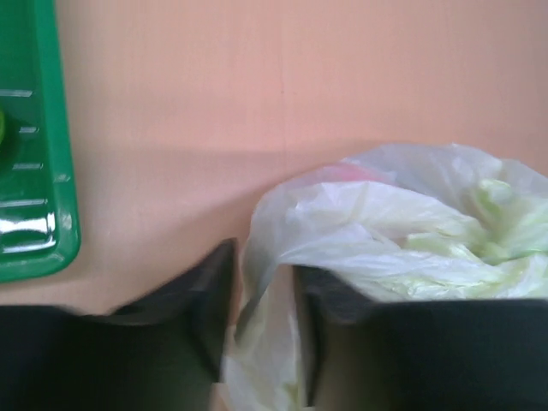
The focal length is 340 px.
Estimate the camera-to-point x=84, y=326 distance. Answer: 64 mm
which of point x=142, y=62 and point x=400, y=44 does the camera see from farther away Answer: Point x=400, y=44
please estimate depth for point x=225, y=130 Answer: 298 mm
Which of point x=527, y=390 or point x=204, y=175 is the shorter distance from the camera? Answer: Point x=527, y=390
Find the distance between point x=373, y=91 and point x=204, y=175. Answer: 229 mm
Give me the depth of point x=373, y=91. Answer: 387 mm
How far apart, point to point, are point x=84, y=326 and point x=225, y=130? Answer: 253 mm
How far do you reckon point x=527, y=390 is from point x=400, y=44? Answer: 462 mm
